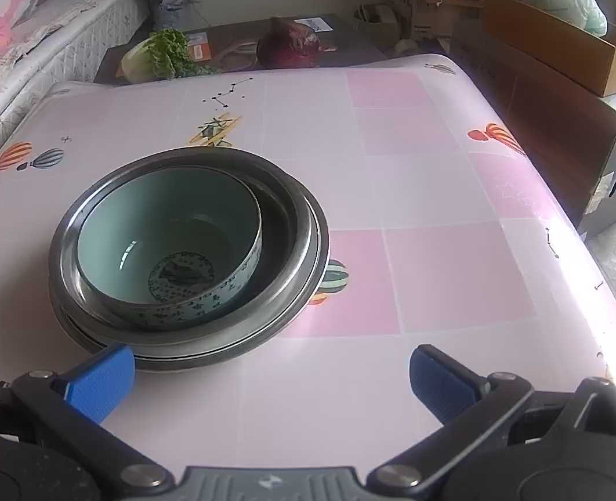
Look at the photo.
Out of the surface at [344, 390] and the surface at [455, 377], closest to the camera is the surface at [455, 377].
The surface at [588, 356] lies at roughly 0.25 metres from the camera.
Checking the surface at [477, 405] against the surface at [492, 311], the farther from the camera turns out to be the surface at [492, 311].
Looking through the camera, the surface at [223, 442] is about 0.23 metres away.
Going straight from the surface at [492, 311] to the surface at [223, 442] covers 0.20 metres.
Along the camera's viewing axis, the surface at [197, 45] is 0.80 metres out.
